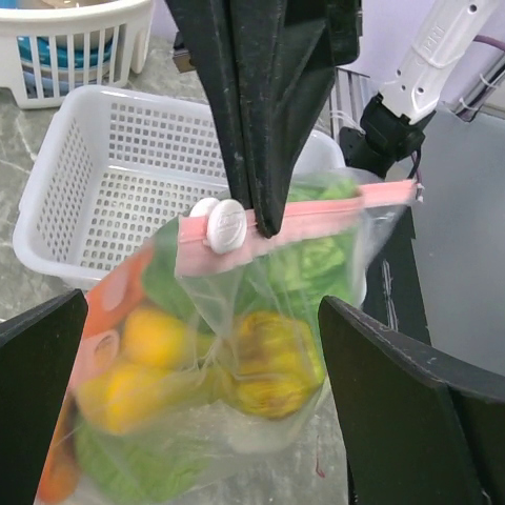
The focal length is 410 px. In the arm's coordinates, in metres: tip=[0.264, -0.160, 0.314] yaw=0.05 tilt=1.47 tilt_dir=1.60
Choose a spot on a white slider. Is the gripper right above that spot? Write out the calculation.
White slider: pixel (225, 224)
Going straight down, the gripper lands at: (200, 304)
Error right in the image ≈ 0.000 m
Error up in the image ≈ -0.001 m
Image right, in the arm's axes = (cos(yaw), sin(yaw)) = (cos(0.05), sin(0.05)) = (0.999, 0.050)
Image up, in the arm's axes = (-sin(yaw), cos(yaw)) = (-0.050, 0.999)
Move = error right * image right + error up * image up = 0.000 * (0.999, 0.050) + (-0.001) * (-0.050, 0.999) = (0.000, -0.001) m
Target = tip + move = (0.264, -0.160) + (0.000, -0.001) = (0.264, -0.161) m
Distance to move = sqrt(0.000^2 + (-0.001)^2) = 0.001 m
Lined up (within 0.02 m)? 0.001 < 0.02, so yes
